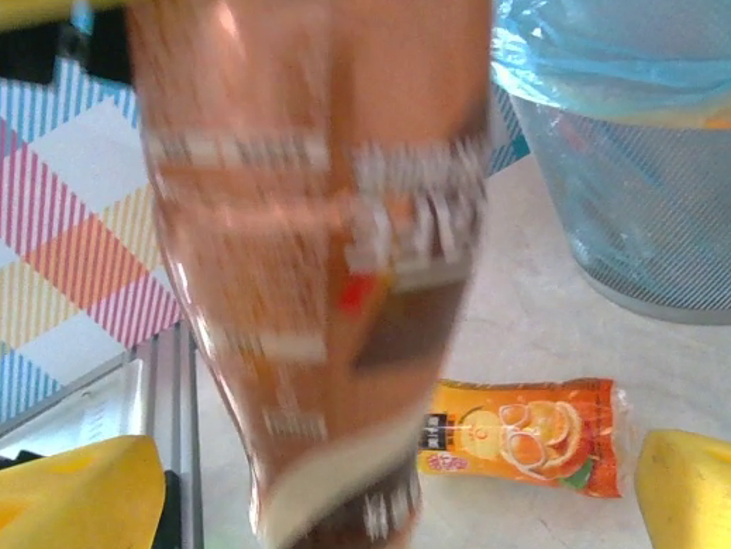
> What's the range from the camera to the point at column 226, row 33? [centimetres] Number only.
6.5
> Which one is farther, camera-wise: the point at column 128, row 513 or the point at column 64, row 190?
point at column 64, row 190
> is the camera less than 80 cm away from the point at column 652, row 390
(yes/no)
Yes
> Determine whether the hanging bottle seen at column 319, row 194 is positioned at a distance of less than 10 cm from the camera. (yes/no)
Yes
> Give me the direct distance from the point at column 258, row 40 to the hanging bottle seen at column 319, row 194. [centimetres] Number only.
2.0
> Estimate depth: the point at column 372, row 73. [centimetres] Number only.
6.8
